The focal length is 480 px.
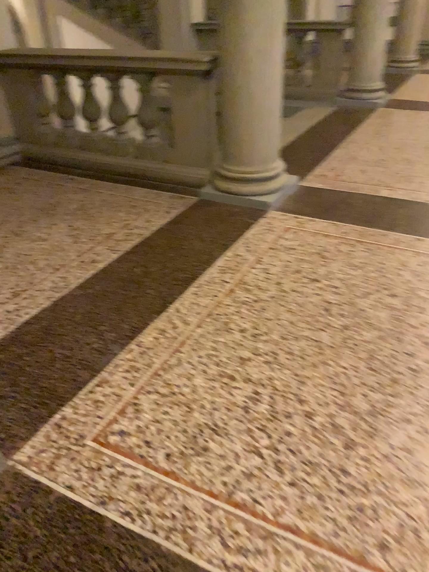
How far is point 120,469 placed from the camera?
146cm

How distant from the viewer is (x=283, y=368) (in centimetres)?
183

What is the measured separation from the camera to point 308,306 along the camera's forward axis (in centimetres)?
217

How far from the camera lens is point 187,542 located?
1255 mm

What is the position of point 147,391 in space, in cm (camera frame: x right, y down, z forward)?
(-24, 41, 174)

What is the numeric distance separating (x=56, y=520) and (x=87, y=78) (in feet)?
10.8

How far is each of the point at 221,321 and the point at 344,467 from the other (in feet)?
2.74

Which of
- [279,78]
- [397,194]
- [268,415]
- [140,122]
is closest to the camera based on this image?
[268,415]

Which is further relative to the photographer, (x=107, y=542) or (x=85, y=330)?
(x=85, y=330)

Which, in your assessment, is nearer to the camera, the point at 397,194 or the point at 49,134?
the point at 397,194

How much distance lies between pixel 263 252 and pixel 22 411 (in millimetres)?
1471

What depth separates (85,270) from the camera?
99.7 inches

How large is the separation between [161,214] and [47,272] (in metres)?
0.90

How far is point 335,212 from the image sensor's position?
3068 mm

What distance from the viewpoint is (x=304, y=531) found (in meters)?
1.27

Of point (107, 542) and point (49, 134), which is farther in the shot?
point (49, 134)

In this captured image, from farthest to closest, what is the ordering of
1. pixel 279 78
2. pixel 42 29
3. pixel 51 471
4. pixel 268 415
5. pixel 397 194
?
pixel 42 29 → pixel 397 194 → pixel 279 78 → pixel 268 415 → pixel 51 471

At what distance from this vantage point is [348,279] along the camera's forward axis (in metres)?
2.35

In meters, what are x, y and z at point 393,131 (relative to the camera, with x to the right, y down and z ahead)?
(1.77, -1.46, 4.70)

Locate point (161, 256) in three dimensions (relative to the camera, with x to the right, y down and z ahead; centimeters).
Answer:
(-29, -13, 263)

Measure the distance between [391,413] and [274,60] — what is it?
2090mm

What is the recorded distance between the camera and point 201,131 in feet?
10.8

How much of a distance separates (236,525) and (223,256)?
1.52 meters
